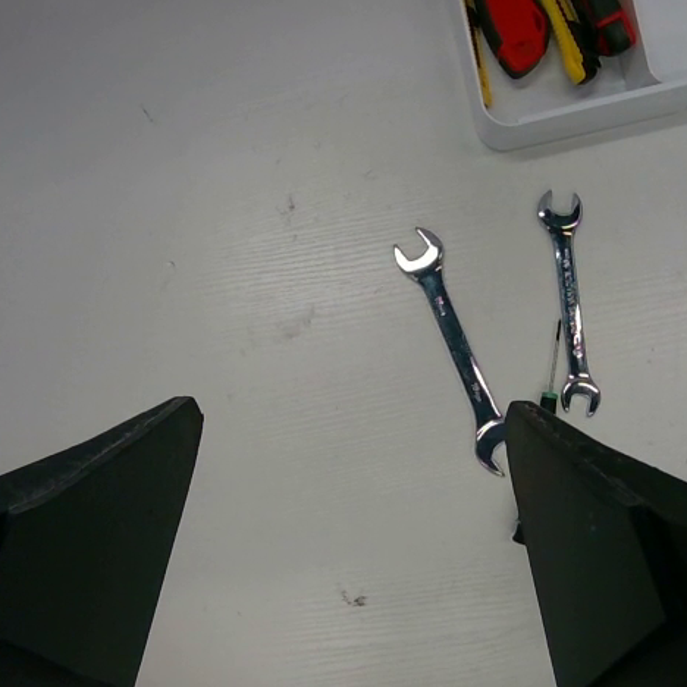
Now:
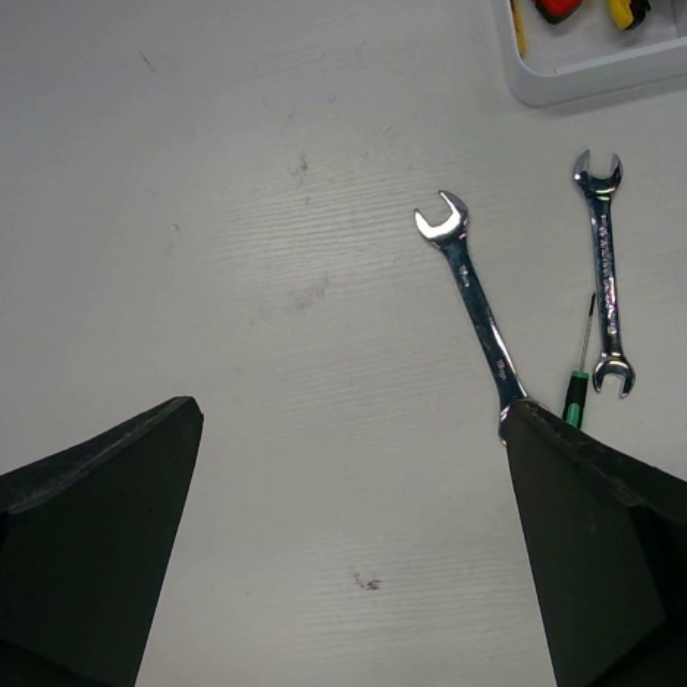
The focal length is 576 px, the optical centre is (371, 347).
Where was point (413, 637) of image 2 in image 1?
[398, 652]
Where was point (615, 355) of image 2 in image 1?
[582, 377]
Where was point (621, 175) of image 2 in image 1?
[581, 212]
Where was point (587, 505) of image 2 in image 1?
on the gripper
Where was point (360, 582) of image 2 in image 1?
[347, 598]
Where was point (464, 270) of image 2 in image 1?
[440, 301]
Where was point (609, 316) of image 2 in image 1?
[575, 340]
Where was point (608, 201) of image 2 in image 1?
[570, 236]
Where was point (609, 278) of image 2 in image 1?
[574, 305]
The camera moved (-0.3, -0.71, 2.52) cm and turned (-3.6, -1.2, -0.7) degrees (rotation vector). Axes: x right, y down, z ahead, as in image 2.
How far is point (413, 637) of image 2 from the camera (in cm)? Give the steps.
Same point in image 1: (398, 652)
Lens distortion: small
Without the rotation = (398, 652) rotated by (3.6, 1.2, 0.7) degrees = (406, 608)
Parallax in y = 608 - 637 = -29 px
Pixels from centre = 608 - 347 = 261 px
Depth = (focal length * move down - pixels from centre * move ahead) / parallax = (576 * (-0.71) - 261 * 2.52) / (-29) = (-408.96 - 657.72) / (-29) = -1066.68 / (-29) = 36.8 cm
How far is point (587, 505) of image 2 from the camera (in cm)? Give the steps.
Same point in image 1: it moves with the camera, so can't triangulate
Depth ~ 9.4 cm
